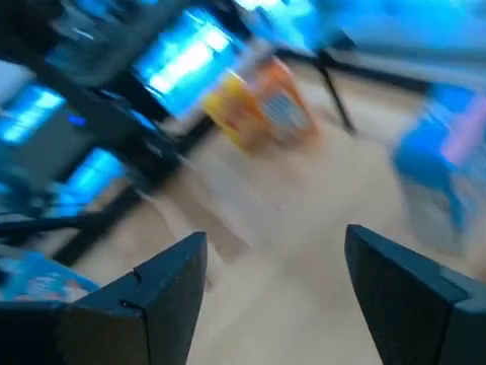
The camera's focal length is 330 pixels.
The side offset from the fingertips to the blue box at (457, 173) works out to 125 mm to the right.
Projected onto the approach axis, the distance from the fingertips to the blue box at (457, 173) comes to 101 mm.
